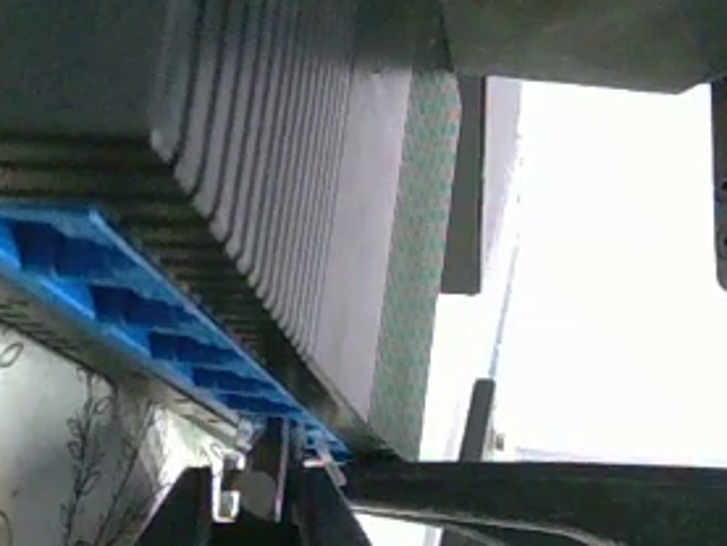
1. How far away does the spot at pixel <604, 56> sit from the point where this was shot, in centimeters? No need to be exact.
19 centimeters
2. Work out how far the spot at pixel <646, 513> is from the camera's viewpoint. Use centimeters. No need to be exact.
14 centimeters
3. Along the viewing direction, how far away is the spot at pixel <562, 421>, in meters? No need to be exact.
0.84 meters
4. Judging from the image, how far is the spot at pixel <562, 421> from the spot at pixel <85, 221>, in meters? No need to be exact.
0.80 meters
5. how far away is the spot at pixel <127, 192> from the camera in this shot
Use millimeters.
64 millimeters
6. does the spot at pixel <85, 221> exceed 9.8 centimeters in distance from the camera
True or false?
false
